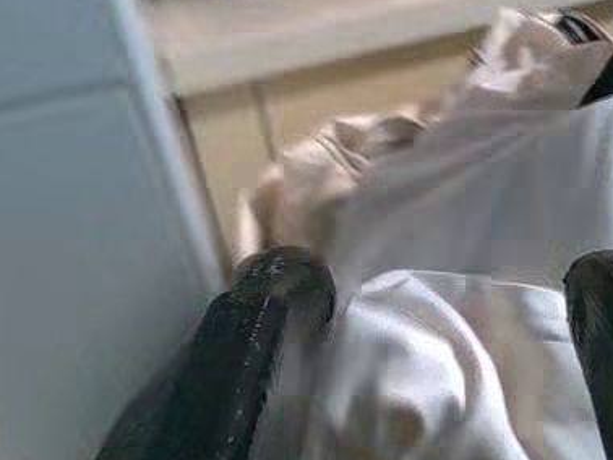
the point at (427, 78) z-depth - 24.1 inches.
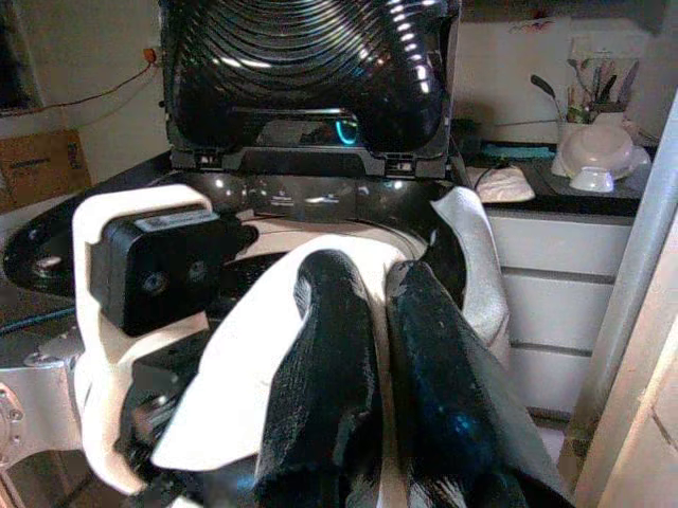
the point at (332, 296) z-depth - 3.0 inches.
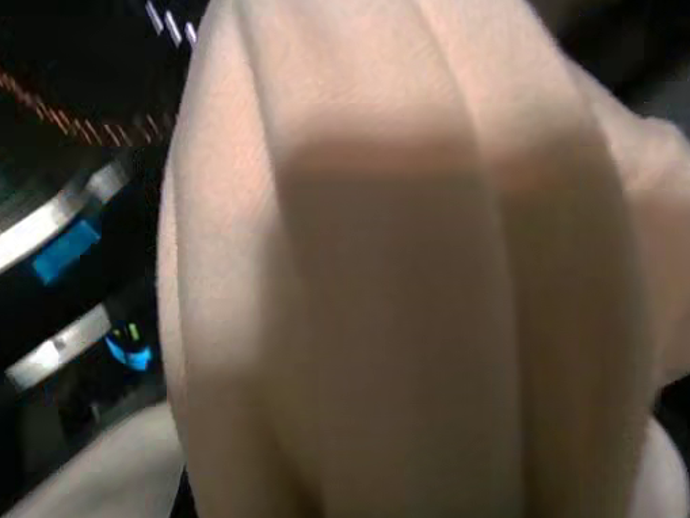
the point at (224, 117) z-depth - 2.4 inches.
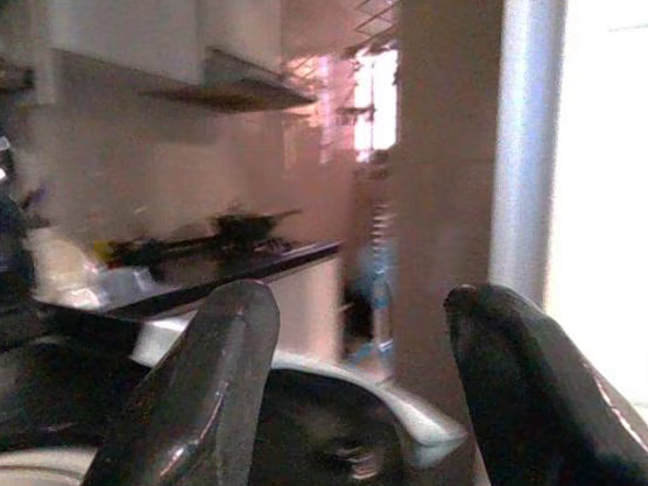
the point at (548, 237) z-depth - 15.0 inches.
